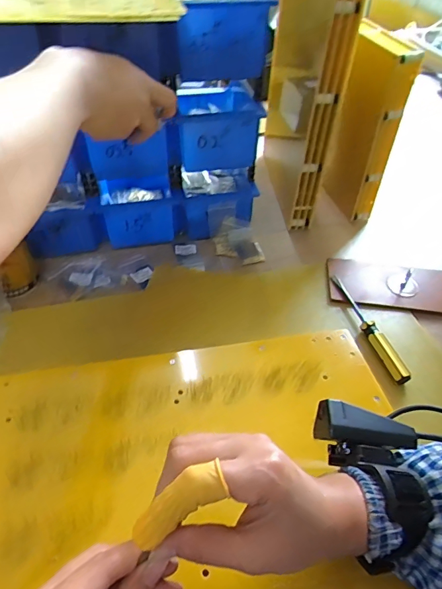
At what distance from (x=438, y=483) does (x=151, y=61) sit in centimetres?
46.5

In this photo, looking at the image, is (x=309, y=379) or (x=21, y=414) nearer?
(x=21, y=414)

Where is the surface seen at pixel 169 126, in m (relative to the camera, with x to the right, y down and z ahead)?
(-0.062, -0.200, 0.484)

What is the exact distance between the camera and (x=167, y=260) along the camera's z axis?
1.923 feet

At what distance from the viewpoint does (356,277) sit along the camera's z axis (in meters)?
0.567

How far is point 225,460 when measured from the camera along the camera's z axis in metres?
0.221

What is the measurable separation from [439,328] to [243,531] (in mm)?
391

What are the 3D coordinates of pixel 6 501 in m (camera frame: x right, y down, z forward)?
(-0.160, 0.155, 0.303)

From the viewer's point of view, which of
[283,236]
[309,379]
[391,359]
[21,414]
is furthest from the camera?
[283,236]

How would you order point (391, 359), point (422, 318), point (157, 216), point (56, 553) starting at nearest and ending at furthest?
point (56, 553) < point (391, 359) < point (422, 318) < point (157, 216)

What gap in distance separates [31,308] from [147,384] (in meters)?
0.220

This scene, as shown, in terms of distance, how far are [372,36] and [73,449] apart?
623mm

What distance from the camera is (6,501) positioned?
0.303 meters

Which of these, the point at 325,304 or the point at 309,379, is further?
the point at 325,304

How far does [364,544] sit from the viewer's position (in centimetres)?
24.6

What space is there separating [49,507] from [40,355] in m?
0.202

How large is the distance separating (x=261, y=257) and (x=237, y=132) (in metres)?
0.172

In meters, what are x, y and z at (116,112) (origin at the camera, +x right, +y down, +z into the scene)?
(-0.093, -0.161, 0.361)

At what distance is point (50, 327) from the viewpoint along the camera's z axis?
494 millimetres

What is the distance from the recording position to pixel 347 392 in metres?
0.405

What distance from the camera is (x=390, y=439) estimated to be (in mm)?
301

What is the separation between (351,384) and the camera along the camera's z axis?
406 mm

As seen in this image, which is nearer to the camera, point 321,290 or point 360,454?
point 360,454
